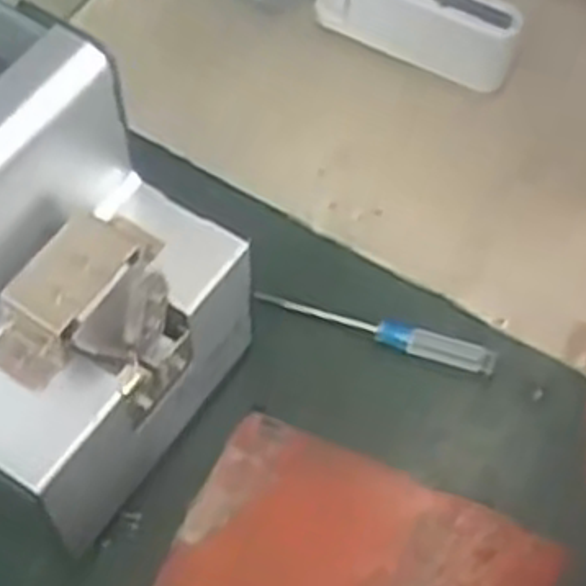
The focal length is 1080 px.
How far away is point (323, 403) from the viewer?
1.551 feet

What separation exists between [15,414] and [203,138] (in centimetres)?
20.7

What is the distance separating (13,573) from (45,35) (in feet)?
0.67

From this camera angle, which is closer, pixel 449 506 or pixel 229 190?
pixel 449 506

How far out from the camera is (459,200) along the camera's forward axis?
1.678ft

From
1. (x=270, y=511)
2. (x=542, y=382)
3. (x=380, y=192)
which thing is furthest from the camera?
(x=380, y=192)

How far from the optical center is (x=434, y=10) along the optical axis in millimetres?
532

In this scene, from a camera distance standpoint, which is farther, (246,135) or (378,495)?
(246,135)

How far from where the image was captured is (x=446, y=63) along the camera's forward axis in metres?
0.55

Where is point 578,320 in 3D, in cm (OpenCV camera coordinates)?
(12.8, 1.2, 48.2)

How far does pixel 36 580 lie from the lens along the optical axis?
417 mm

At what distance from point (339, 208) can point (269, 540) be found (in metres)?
0.18

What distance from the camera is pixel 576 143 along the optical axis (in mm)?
516

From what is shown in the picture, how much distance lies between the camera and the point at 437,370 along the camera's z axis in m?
0.47

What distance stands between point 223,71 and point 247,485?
0.25 metres

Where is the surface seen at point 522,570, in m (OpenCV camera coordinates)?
(0.083, 0.100, 0.383)

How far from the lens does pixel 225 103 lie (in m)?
0.55

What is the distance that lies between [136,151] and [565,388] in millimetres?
235

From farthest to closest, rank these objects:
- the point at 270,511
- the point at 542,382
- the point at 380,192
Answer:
the point at 380,192
the point at 542,382
the point at 270,511

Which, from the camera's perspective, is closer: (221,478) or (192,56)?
(221,478)

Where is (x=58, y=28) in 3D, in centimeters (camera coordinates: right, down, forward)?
(-8.0, -9.0, 37.6)

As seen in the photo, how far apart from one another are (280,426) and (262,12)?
0.868ft

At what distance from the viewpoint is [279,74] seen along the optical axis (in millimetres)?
564
